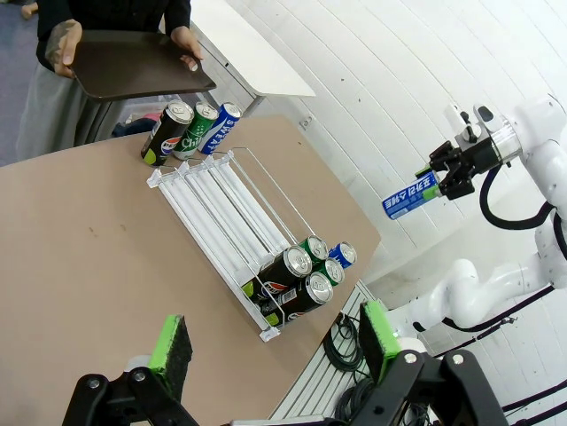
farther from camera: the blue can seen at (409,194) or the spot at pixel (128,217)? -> the blue can seen at (409,194)
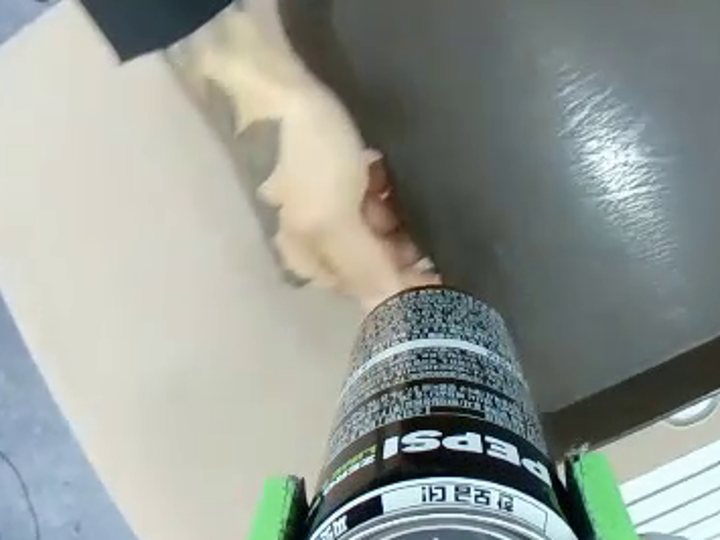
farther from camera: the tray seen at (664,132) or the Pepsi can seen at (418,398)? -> the tray
